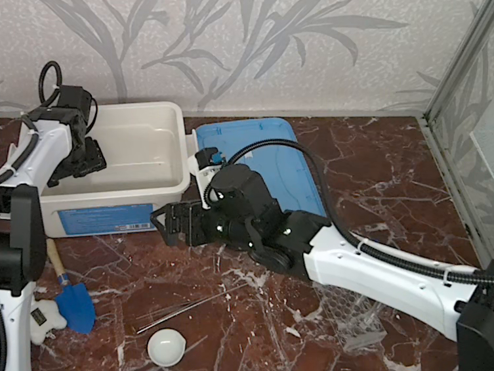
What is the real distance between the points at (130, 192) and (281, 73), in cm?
53.4
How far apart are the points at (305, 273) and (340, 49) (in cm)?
70.8
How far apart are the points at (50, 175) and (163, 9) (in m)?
0.515
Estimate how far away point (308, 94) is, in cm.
124.6
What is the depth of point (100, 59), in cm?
115.8
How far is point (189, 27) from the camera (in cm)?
109.1
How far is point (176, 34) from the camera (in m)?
1.106
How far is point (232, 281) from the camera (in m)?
0.953
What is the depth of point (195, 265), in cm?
97.0
